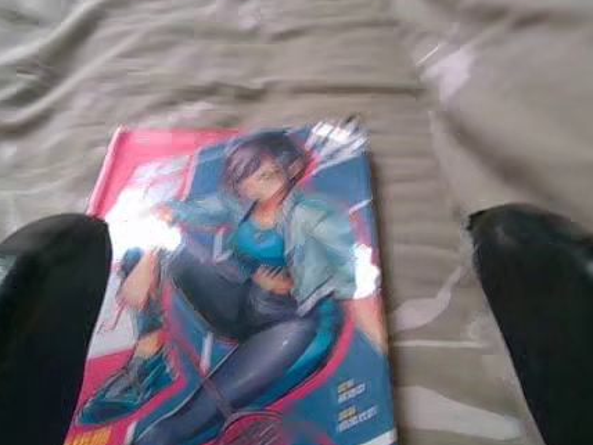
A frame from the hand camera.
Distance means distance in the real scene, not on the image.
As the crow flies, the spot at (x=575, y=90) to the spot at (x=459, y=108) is 5.8 centimetres.
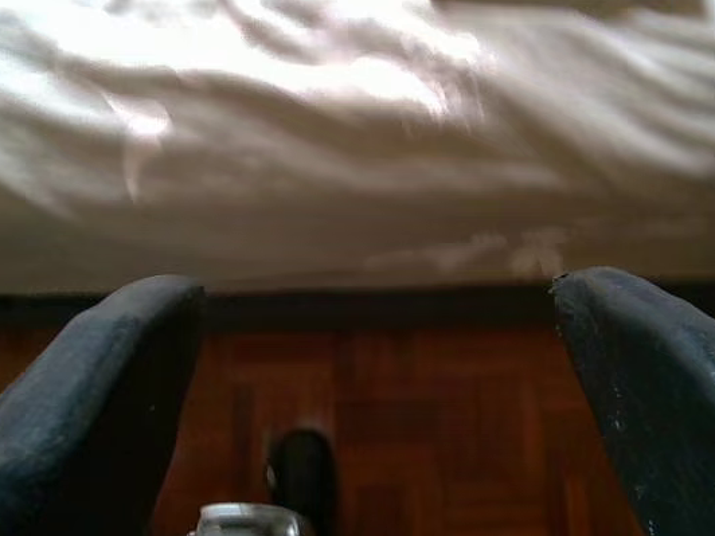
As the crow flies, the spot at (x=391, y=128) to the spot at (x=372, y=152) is 2.0 centimetres.
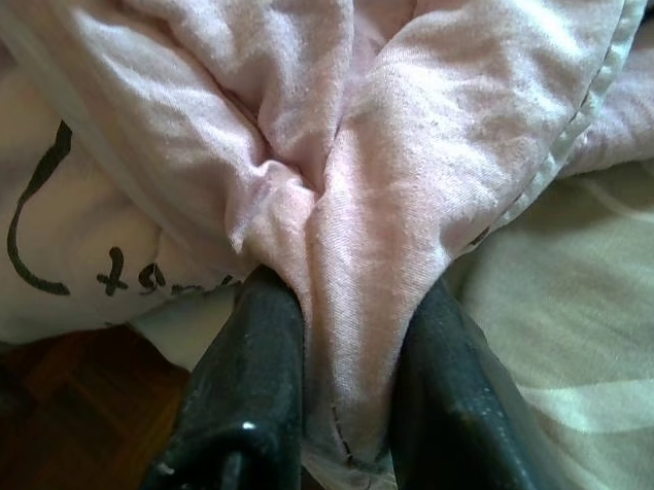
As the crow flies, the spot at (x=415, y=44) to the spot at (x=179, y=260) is 7.6 centimetres.
